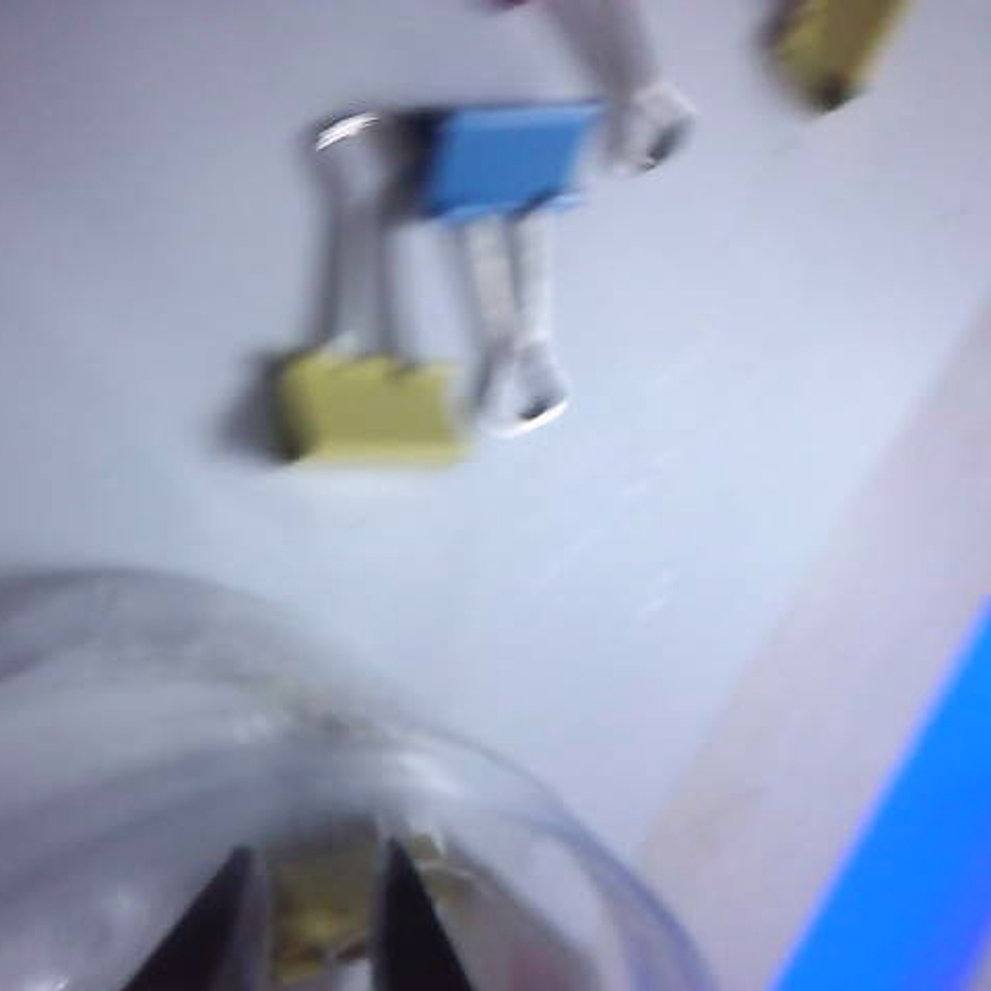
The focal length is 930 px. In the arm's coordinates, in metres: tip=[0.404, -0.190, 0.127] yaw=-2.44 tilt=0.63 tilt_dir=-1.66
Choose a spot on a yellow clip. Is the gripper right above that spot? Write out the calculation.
Yellow clip: at (354, 411)
Going straight down, the gripper lands at: (205, 733)
Gap right in the picture ≈ 0.019 m
Gap up in the picture ≈ 0.047 m
Picture right, in the arm's axes = (cos(yaw), sin(yaw)) = (cos(-2.44), sin(-2.44)) = (-0.764, -0.645)
Picture up, in the arm's axes = (-sin(yaw), cos(yaw)) = (0.645, -0.764)
Move = gap right · picture right + gap up · picture up = 0.019 · (-0.764, -0.645) + 0.047 · (0.645, -0.764) = (0.016, -0.048) m
Target = tip + move = (0.404, -0.190) + (0.016, -0.048) = (0.420, -0.238) m
Length of the move = √(0.016² + (-0.048)²) = 0.051 m
Lined up (within 0.02 m)? 0.051 ≥ 0.02, so no
